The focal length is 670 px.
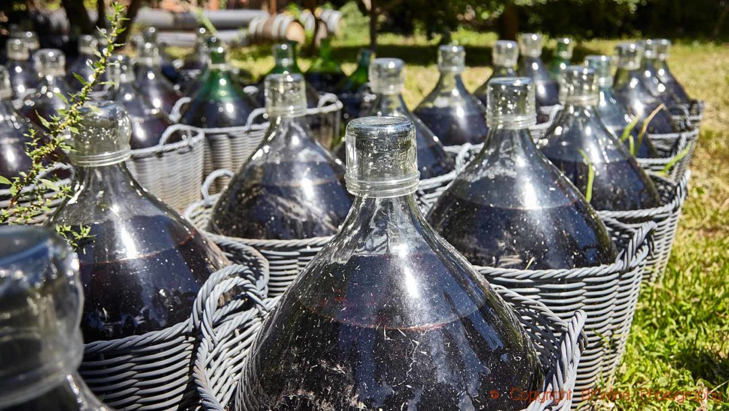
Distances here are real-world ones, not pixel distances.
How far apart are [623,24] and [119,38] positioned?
9.61 m

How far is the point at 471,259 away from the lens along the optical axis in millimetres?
1355

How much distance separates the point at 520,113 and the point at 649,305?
3.81ft

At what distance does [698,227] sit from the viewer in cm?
292

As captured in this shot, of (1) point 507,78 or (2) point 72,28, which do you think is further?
(2) point 72,28

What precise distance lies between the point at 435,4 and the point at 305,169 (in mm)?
7591

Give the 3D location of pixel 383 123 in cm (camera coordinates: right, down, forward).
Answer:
(2, -10, 83)

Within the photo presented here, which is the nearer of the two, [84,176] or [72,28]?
[84,176]

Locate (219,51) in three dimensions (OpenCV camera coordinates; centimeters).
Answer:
(-56, -59, 257)

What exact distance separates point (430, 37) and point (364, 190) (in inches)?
339

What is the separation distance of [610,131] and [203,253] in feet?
3.70

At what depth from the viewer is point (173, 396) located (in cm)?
112

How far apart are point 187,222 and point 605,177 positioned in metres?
1.07

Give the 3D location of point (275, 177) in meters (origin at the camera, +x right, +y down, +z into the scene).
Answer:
(-0.22, -0.07, 1.61)

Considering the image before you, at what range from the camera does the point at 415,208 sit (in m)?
0.90

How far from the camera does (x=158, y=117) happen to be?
8.25ft

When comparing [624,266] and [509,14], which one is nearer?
[624,266]

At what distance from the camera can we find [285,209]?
1587 millimetres

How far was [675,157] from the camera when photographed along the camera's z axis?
6.68ft

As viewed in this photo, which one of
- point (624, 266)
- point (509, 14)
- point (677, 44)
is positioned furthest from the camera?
point (677, 44)

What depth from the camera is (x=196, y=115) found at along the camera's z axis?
2.80m

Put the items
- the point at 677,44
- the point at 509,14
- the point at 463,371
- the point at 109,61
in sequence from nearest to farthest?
the point at 463,371 < the point at 109,61 < the point at 509,14 < the point at 677,44

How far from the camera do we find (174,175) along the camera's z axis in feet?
8.12
